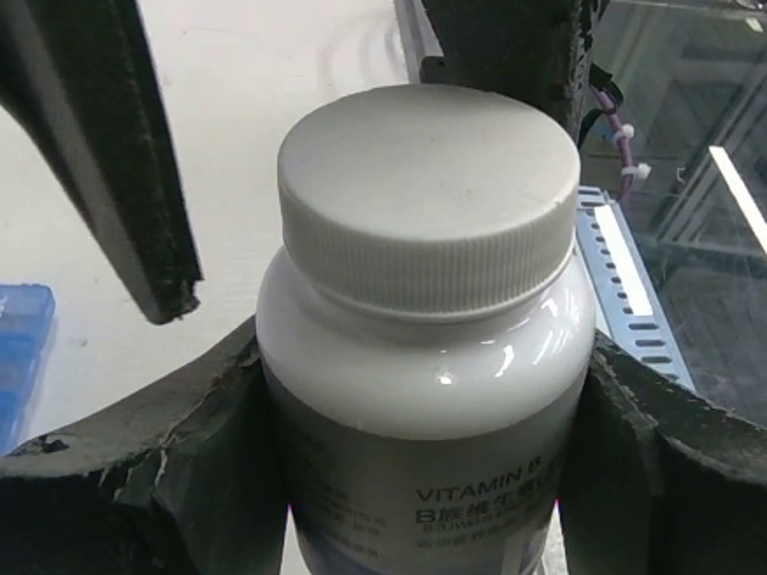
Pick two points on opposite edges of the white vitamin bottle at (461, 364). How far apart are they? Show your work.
Physical size ≈ 4.5 cm
Edges: (259, 336), (582, 382)
Size in pixels = sqrt((582 - 259)^2 + (382 - 336)^2) = 326 px
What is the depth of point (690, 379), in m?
0.378
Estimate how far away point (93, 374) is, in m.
0.316
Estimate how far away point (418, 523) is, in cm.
9.5
